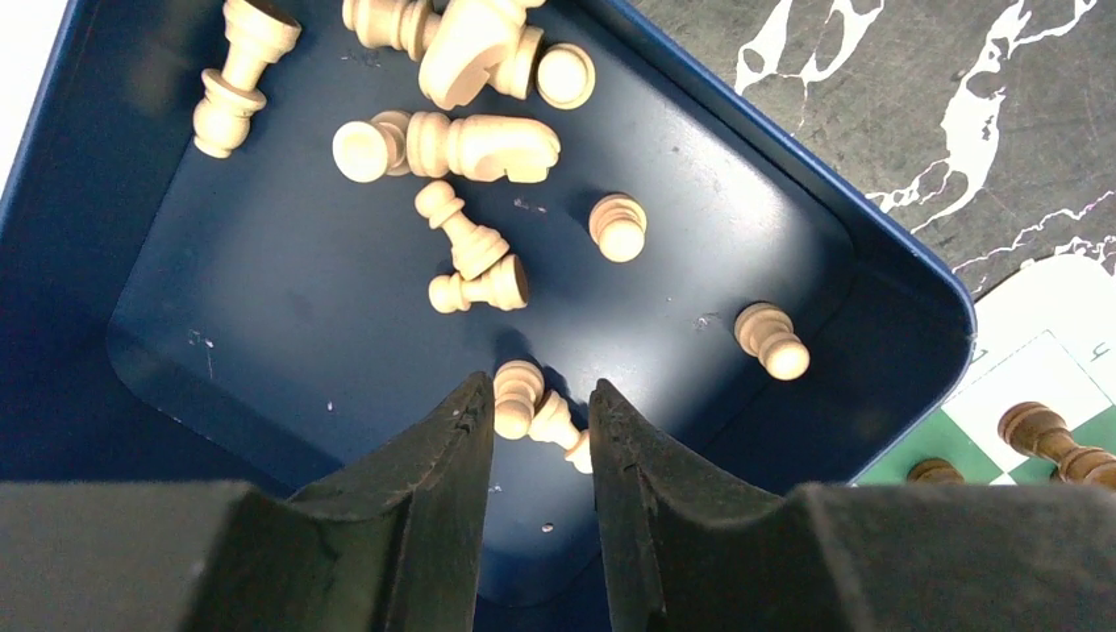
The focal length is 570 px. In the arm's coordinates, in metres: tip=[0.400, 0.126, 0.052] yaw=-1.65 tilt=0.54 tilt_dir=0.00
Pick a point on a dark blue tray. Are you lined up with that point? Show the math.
Dark blue tray: at (842, 198)
Spot straight below the gripper: (545, 344)
Gap right in the image: about 0.061 m
Gap up in the image: about 0.053 m
Image right, in the arm's axes = (cos(yaw), sin(yaw)) = (cos(-1.65), sin(-1.65)) = (-0.079, -0.997)
Image up, in the arm's axes = (-sin(yaw), cos(yaw)) = (0.997, -0.079)
Move = gap right * image right + gap up * image up = 0.061 * (-0.079, -0.997) + 0.053 * (0.997, -0.079) = (0.048, -0.065) m
Target = tip + move = (0.400, 0.126) + (0.048, -0.065) = (0.448, 0.061) m
Distance to move = sqrt(0.048^2 + (-0.065)^2) = 0.081 m
Lined up (within 0.02 m)? 0.081 >= 0.02, so no
